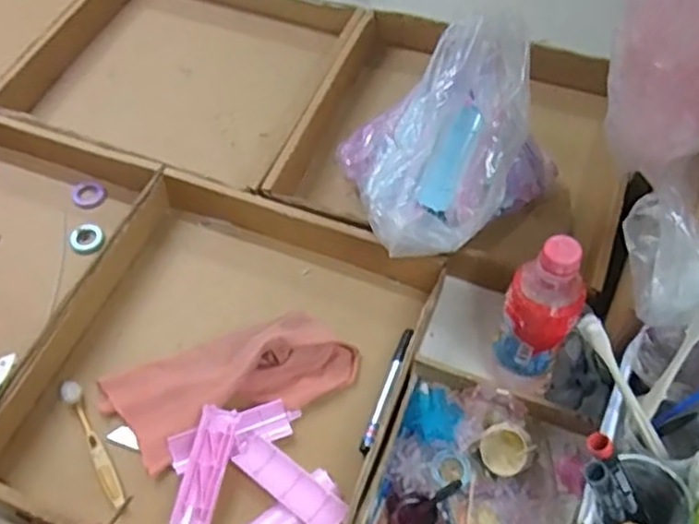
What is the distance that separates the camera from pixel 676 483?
18.29 inches

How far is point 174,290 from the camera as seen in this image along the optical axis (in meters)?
0.76

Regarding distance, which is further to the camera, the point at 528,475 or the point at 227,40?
the point at 227,40

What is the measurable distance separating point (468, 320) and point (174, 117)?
1.793 feet

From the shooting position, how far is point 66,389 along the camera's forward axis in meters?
0.68

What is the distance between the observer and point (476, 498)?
2.044 ft

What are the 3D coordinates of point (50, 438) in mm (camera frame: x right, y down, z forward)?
(-291, 172, 664)

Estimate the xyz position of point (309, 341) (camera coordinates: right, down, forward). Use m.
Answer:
(-0.040, 0.080, 0.684)

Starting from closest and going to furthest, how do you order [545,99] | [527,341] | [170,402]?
[527,341] < [170,402] < [545,99]

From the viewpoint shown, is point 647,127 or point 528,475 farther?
point 528,475

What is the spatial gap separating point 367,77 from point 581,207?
339 millimetres

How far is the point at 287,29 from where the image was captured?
0.99 m

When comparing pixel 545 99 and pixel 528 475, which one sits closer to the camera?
pixel 528 475

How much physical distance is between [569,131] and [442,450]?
42.8 cm

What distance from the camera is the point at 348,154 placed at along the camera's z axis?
815mm

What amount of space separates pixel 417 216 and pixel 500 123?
0.363ft

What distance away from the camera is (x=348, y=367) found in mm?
696

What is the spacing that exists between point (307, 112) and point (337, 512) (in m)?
0.47

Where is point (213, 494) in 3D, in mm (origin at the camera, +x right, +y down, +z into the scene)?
(-122, 210, 615)

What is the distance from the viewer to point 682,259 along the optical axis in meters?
0.46

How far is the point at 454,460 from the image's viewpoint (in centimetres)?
64.1

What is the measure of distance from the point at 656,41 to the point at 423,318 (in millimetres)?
347

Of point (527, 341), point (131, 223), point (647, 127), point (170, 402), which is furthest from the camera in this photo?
point (131, 223)
